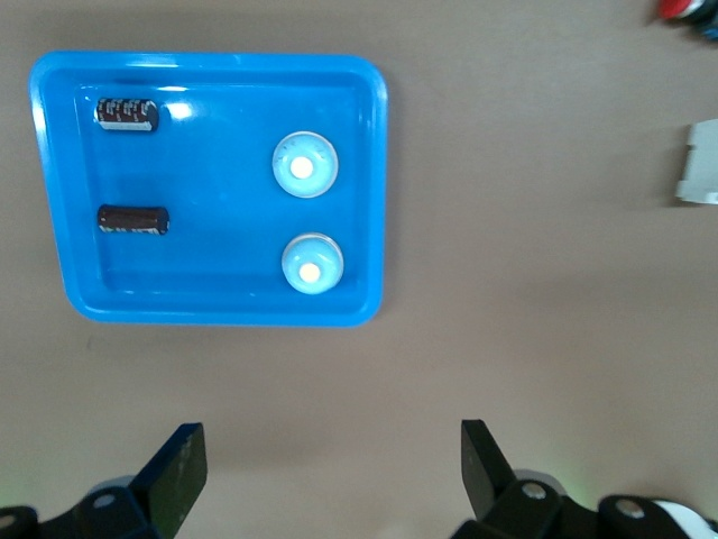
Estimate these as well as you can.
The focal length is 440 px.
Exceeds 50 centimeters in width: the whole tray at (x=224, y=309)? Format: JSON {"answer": false}
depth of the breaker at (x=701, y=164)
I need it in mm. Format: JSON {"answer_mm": 417}
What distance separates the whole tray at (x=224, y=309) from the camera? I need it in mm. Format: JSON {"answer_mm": 465}
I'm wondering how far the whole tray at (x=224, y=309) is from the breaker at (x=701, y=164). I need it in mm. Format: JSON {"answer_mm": 500}
